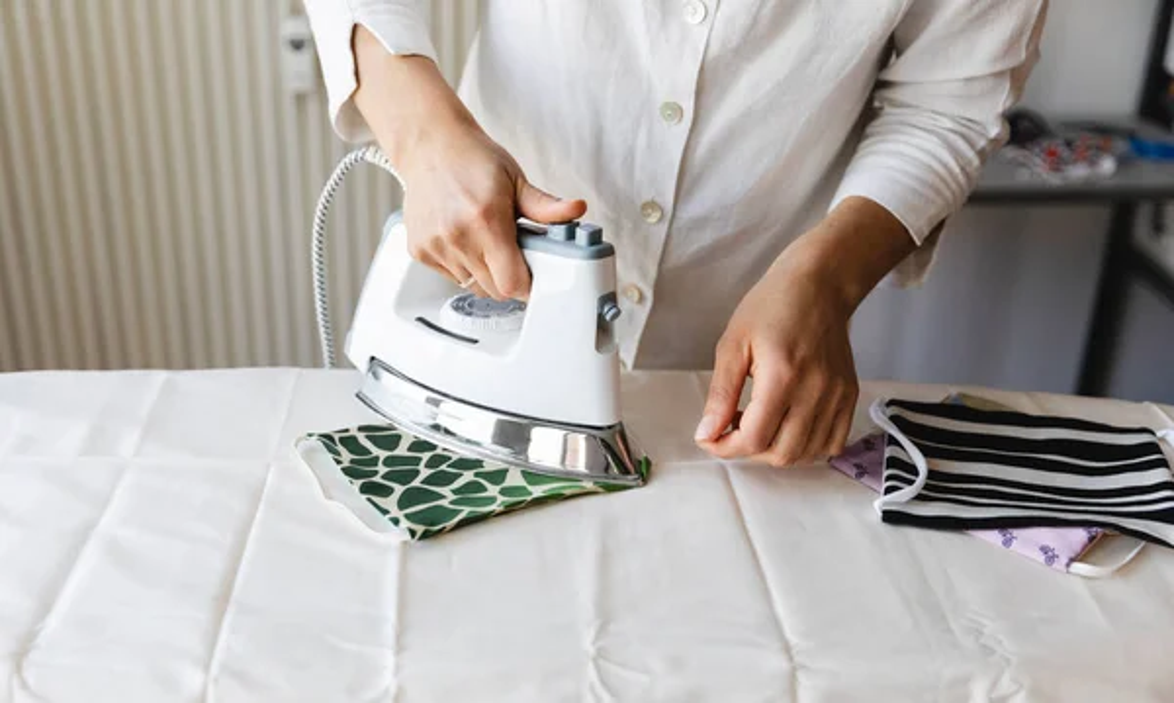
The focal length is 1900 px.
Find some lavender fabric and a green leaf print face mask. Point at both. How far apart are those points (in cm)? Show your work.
Lavender fabric: at (1012, 539), depth ≈ 101.9 cm
Green leaf print face mask: at (427, 480), depth ≈ 105.5 cm
Offset in the image plane ≈ 31.8 cm
Depth offset = 105.5 − 101.9 = 3.6 cm
Straight-line distance = √(offset in the image plane² + depth offset²) = √(31.8² + 3.6²) = 32.0 cm
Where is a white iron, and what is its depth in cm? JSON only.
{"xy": [494, 353], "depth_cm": 108.3}
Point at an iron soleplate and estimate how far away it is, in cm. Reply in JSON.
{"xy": [499, 431], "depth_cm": 108.0}
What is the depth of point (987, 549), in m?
1.02
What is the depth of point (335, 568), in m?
0.97
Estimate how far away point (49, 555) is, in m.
0.97
